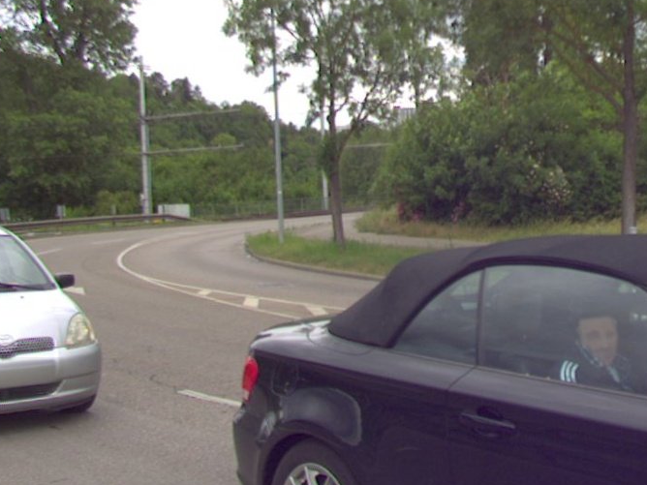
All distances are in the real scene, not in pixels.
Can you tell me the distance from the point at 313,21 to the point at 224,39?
2461 mm

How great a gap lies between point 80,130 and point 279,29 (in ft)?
166

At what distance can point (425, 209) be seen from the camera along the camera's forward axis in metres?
37.1

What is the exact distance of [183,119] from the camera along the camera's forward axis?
65624 millimetres

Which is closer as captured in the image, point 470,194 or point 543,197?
point 543,197

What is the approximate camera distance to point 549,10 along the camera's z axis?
2010cm

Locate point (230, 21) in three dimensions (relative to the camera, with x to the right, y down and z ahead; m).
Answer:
(-2.52, -5.96, 27.30)

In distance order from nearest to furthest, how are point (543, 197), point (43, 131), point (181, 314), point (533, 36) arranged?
point (181, 314) < point (533, 36) < point (543, 197) < point (43, 131)

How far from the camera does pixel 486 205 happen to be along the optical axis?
34076mm

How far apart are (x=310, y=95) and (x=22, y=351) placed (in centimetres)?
2263

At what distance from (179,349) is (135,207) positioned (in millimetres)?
62950

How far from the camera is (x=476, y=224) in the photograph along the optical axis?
34223 millimetres

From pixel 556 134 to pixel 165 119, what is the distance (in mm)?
38221

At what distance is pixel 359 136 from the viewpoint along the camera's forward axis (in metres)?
30.4

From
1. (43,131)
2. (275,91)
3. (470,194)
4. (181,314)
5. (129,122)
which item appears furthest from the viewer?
(129,122)

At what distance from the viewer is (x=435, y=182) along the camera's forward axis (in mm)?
35055

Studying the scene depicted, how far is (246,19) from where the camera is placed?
25.6 m

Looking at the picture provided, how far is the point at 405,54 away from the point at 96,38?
190 feet

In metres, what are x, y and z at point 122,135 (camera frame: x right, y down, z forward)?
(-15.74, -8.44, 80.27)

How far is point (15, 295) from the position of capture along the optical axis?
8.01 meters

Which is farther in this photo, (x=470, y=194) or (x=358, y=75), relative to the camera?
(x=470, y=194)

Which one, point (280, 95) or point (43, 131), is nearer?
point (280, 95)

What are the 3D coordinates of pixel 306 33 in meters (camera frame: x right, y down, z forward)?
(-0.40, -5.40, 25.80)
